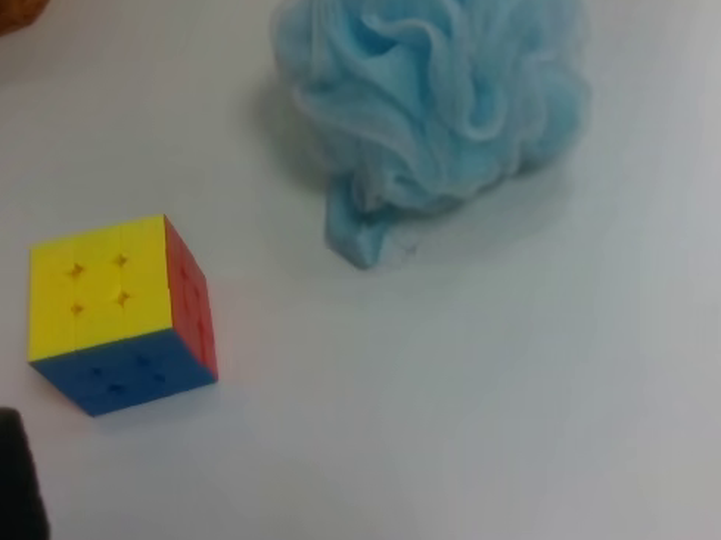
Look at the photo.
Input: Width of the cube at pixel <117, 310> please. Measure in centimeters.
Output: 6.7 centimeters.
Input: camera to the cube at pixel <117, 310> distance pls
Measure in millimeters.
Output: 285 millimeters.
